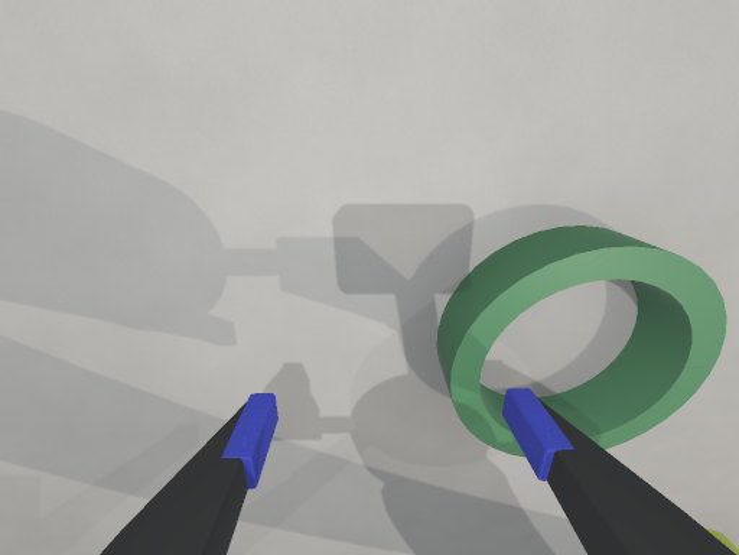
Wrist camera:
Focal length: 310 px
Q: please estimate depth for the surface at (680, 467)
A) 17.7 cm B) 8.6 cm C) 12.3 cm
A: A
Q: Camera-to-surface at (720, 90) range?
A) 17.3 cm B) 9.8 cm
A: B
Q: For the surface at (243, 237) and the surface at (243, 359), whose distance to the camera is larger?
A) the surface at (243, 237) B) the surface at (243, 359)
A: B
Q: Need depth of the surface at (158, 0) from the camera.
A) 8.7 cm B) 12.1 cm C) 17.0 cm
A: A
